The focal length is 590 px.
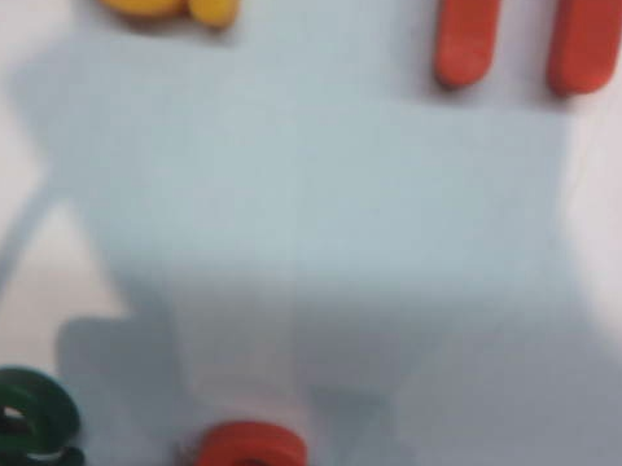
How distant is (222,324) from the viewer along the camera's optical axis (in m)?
0.095

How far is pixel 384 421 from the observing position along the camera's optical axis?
96 mm

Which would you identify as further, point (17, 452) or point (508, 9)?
point (17, 452)

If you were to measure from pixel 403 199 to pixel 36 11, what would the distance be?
0.059m

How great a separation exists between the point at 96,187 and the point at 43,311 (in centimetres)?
2.4

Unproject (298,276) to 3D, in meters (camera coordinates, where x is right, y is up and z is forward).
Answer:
(-0.002, -0.007, 0.091)

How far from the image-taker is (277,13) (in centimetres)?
8.2

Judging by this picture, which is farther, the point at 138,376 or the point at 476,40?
the point at 138,376

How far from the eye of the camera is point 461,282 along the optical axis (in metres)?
0.089

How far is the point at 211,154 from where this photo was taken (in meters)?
0.088

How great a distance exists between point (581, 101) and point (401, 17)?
0.087ft

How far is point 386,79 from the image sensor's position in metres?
0.083

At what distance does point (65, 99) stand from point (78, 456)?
62 millimetres

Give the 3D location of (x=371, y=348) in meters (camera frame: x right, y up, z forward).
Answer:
(0.010, -0.018, 0.093)

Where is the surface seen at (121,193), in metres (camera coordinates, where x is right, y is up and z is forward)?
(-0.029, 0.006, 0.091)

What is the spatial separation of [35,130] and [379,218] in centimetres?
5.4

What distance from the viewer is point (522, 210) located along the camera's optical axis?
8.5 centimetres

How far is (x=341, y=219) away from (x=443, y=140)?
0.060 ft

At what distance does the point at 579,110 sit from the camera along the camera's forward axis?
81mm

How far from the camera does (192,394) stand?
3.89 inches
